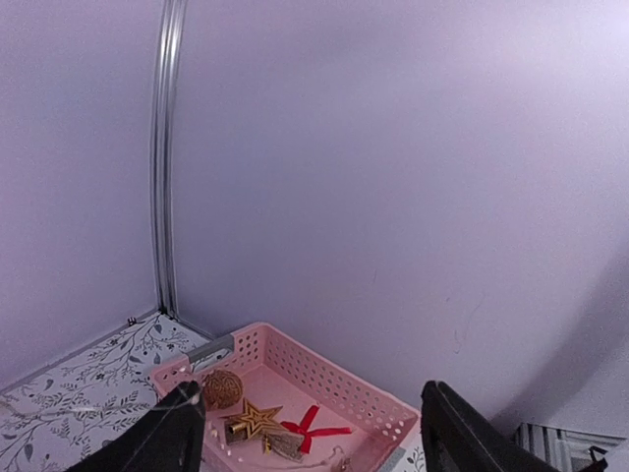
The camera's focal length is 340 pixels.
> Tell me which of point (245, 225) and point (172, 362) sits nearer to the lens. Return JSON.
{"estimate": "point (172, 362)"}
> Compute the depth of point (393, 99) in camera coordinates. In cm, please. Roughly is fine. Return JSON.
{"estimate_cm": 40}
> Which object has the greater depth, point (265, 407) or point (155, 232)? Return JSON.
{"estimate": "point (155, 232)"}
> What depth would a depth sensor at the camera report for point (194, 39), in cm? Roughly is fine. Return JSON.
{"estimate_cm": 50}
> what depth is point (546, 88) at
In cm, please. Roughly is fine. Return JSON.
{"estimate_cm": 31}
